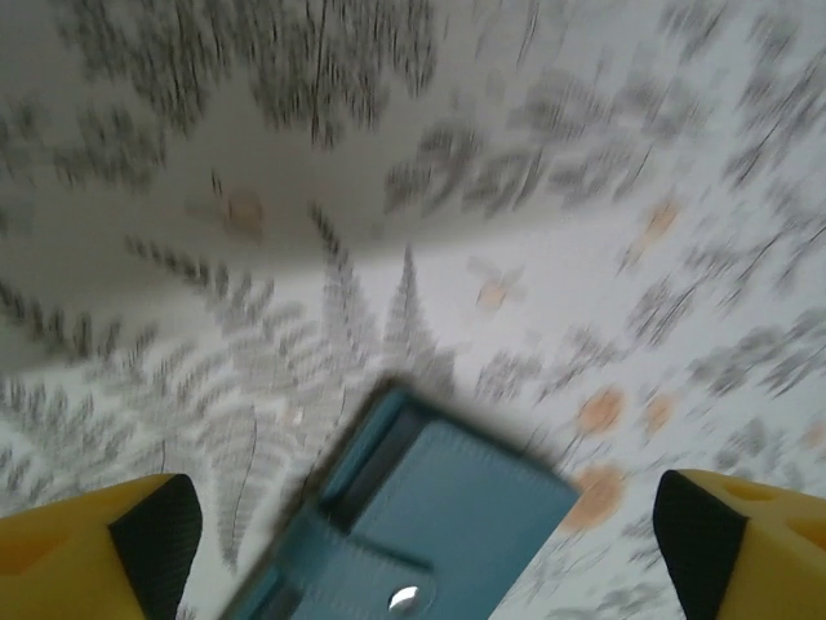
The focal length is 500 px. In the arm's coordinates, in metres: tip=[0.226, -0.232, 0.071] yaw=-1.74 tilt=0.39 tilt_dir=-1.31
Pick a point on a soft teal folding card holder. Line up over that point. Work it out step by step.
Soft teal folding card holder: at (462, 510)
Going straight down, the gripper lands at: (356, 377)
Error right in the image ≈ 0.029 m
Error up in the image ≈ -0.048 m
Image right, in the arm's axes = (cos(yaw), sin(yaw)) = (cos(-1.74), sin(-1.74)) = (-0.168, -0.986)
Image up, in the arm's axes = (-sin(yaw), cos(yaw)) = (0.986, -0.168)
Move = error right × image right + error up × image up = 0.029 × (-0.168, -0.986) + (-0.048) × (0.986, -0.168) = (-0.052, -0.021) m
Target = tip + move = (0.226, -0.232) + (-0.052, -0.021) = (0.174, -0.253) m
Length of the move = √((-0.052)² + (-0.021)²) = 0.056 m
Lined up before moving (within 0.02 m)? 0.056 ≥ 0.02, so no
